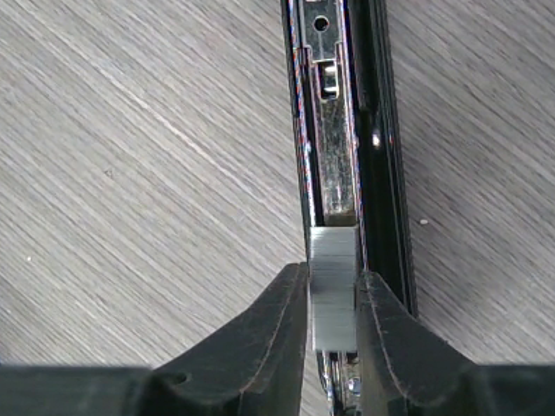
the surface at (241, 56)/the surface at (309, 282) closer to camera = the surface at (309, 282)
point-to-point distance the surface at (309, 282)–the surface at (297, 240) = 0.05 m
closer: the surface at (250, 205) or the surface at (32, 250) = the surface at (250, 205)
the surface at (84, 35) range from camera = 0.21 m
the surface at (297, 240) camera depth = 0.19 m
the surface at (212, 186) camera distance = 0.20 m
